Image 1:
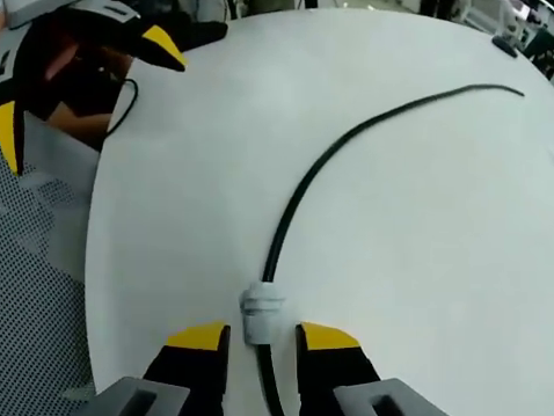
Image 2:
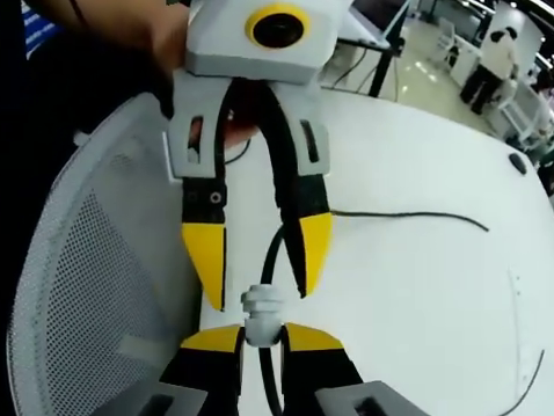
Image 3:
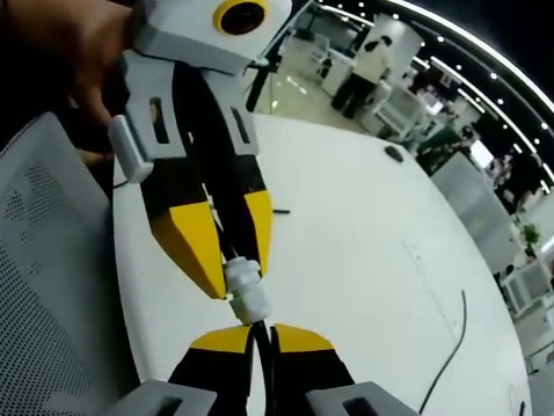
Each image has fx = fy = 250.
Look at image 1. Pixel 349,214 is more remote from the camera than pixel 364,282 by 2.1 centimetres.
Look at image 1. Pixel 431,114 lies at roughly 20.0 centimetres from the camera.
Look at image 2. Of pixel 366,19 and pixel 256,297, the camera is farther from pixel 366,19.
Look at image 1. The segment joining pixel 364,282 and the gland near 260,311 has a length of 6.2 centimetres.
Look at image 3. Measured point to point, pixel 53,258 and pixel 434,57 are 688.5 centimetres apart.
